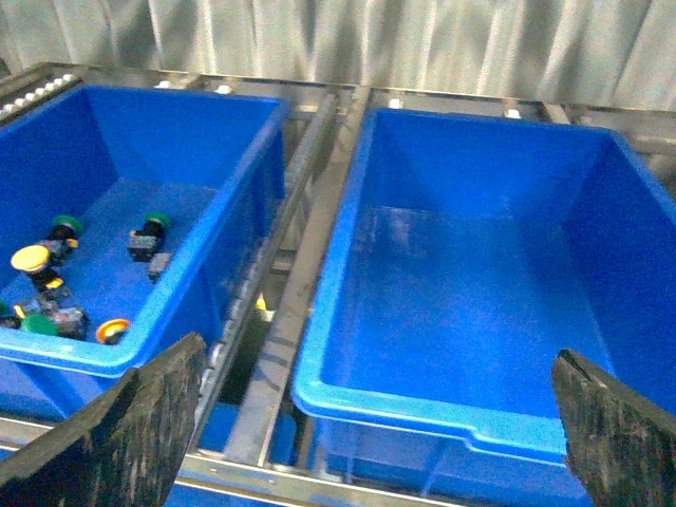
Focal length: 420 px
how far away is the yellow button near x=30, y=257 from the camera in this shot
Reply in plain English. The camera is 53.4 centimetres from the yellow button near x=30, y=257.
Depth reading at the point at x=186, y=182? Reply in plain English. I'd say 75.1 centimetres.
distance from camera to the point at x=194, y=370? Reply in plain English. Maybe 9.3 centimetres.
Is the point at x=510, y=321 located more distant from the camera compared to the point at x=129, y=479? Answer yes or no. Yes.
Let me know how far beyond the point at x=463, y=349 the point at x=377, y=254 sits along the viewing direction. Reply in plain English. Approximately 13.4 centimetres.
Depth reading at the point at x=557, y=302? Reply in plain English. The camera is 57.0 centimetres from the point at x=557, y=302.
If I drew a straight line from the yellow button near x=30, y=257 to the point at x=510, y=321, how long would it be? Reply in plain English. 62.3 centimetres or so.
